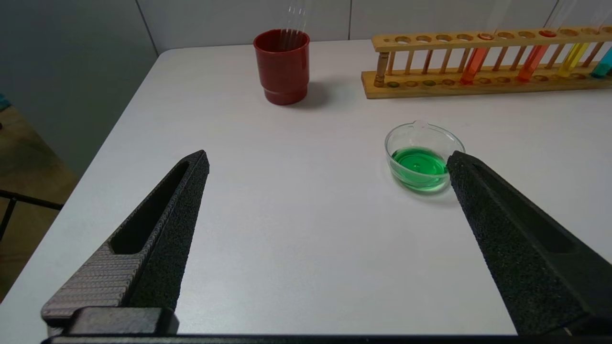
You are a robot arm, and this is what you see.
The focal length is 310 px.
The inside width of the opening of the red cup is 7.4cm.
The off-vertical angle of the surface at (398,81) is 89 degrees.
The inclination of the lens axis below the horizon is 47 degrees.
